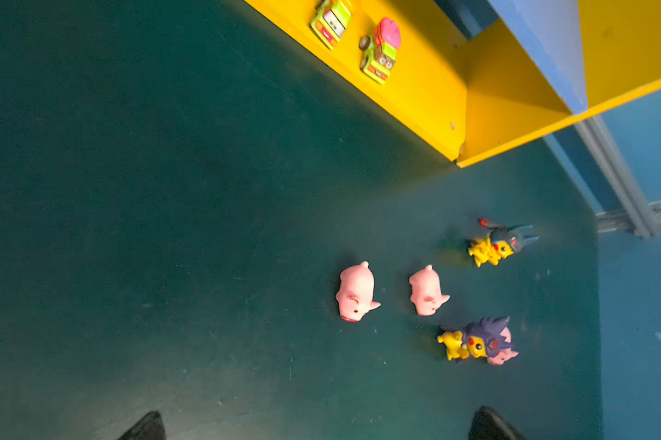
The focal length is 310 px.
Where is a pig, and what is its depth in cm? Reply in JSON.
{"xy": [356, 288], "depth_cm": 26.2}
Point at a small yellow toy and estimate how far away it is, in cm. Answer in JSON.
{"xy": [451, 338], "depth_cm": 33.5}
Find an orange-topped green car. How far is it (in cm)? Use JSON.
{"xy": [334, 8], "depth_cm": 26.8}
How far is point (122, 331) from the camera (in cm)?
18.5
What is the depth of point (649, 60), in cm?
27.6
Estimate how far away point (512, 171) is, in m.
0.501
